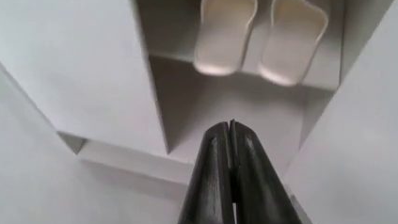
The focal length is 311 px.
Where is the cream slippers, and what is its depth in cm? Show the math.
Pixel: (226, 29)
Edge pixels: (200, 27), (249, 34)
Apparent size = sqrt((249 - 200)^2 + (34 - 27)^2) = 49 px
True size: about 8.4 cm
Distance from the camera = focal length * true size / apparent size = 311 * 8.4 / 49 = 53.3 cm
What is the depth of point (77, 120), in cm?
66.1
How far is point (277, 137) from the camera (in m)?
0.732
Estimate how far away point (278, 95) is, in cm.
78.3
